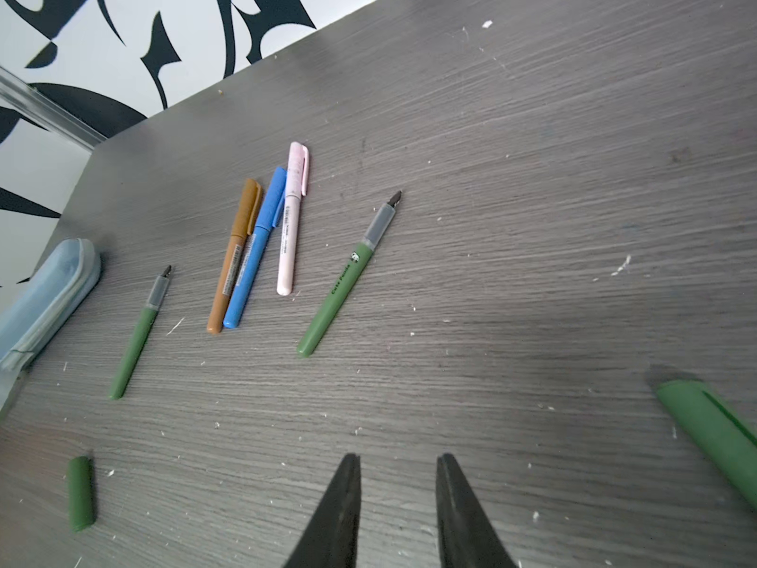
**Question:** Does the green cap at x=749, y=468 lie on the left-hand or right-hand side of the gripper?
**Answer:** Right for the green cap at x=749, y=468.

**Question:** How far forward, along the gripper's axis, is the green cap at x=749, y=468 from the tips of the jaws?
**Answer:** Around 0.3 in to go.

